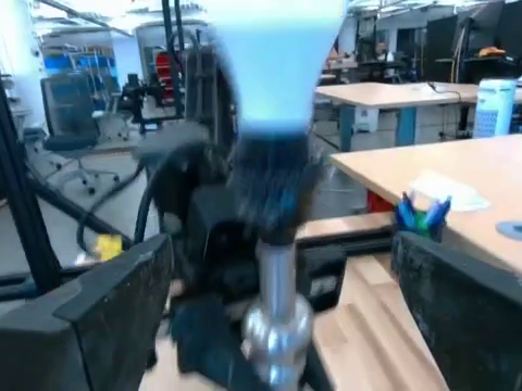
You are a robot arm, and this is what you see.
my fingertips and the stand near (274, 315), less than 3.2 cm apart? Write 1 for yes and 0 for no.
0
